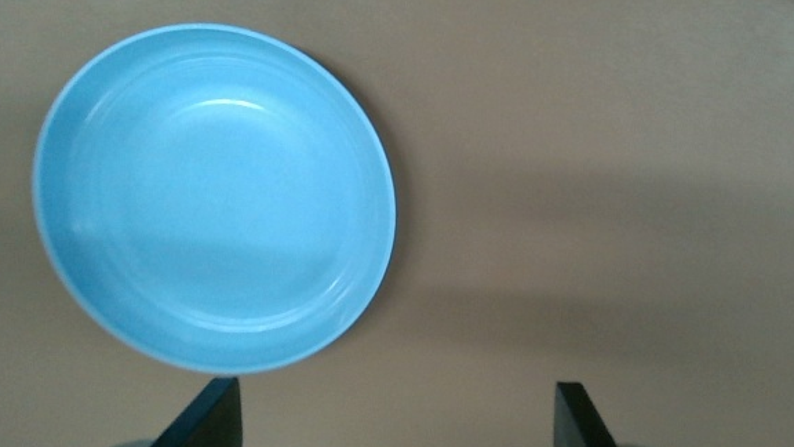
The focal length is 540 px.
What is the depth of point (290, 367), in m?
0.34
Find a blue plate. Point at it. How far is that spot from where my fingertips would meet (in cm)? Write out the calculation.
Where the fingertips would meet: pixel (402, 393), depth ≈ 16.4 cm
Blue plate: pixel (215, 189), depth ≈ 31.2 cm
Forward = object depth - fingertip depth = 31.2 - 16.4 = 14.8 cm
Right of the fingertips ≈ -11.9 cm
Down from the fingertips ≈ -6.6 cm
Straight-line distance = √(forward² + right² + down²) = √(14.8² + (-11.9)² + (-6.6)²) = 20.1 cm
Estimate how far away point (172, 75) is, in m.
0.29
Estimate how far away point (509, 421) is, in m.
0.35
